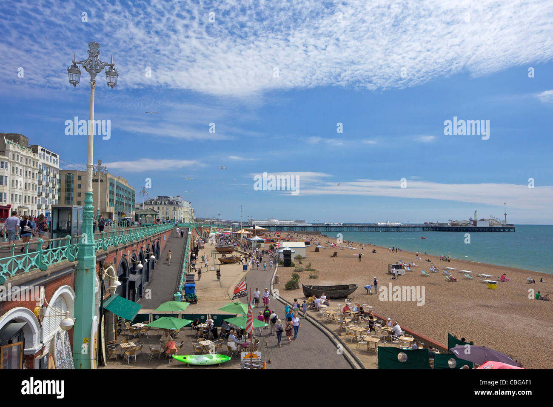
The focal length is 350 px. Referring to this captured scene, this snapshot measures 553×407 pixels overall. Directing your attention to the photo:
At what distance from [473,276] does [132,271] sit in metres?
39.2

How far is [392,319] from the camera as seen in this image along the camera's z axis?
21062 millimetres

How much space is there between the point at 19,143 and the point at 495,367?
65727 millimetres

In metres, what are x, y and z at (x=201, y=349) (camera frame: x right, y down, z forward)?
(-2.82, 5.50, 13.02)

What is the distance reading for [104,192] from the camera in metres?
71.6

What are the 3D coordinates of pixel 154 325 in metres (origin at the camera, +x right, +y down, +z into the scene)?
(-4.62, 4.60, 13.02)

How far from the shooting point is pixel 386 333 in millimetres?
16250

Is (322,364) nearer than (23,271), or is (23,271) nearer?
(23,271)

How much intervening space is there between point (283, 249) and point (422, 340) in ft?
92.8

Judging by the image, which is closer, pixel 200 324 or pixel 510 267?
pixel 200 324

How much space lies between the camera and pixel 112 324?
13.7 metres

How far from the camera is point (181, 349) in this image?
13.6m

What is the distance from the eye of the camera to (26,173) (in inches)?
2016

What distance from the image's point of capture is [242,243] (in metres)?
68.1

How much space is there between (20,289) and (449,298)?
29.7 m

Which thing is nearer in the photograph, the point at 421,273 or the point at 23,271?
the point at 23,271

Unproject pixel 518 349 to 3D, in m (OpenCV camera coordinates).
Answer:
(11.73, 7.06, 16.73)

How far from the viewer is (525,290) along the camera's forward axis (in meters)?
33.5

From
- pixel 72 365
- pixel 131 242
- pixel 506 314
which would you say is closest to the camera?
pixel 72 365

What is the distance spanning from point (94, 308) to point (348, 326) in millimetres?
10949

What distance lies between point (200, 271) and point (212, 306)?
13.7 meters

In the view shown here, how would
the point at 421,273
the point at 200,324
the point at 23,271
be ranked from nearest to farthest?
the point at 23,271 < the point at 200,324 < the point at 421,273

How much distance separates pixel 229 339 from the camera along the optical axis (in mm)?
13820
